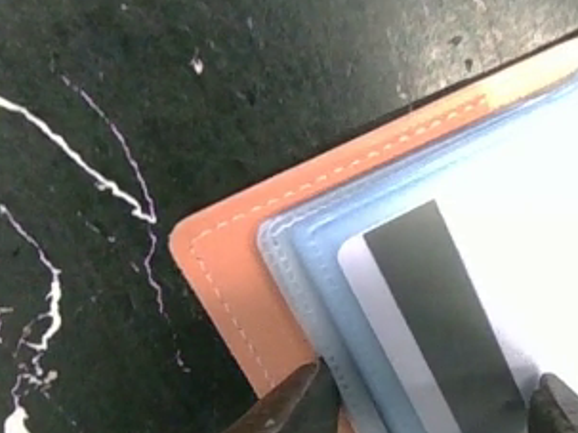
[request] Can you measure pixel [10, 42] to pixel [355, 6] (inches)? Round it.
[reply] 2 in
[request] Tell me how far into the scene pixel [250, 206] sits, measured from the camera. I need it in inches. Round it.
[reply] 6 in
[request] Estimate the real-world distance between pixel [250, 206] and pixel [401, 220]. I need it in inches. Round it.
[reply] 1 in
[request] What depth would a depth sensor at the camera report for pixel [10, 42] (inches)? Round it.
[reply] 5 in
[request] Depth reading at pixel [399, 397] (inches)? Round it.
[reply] 6 in
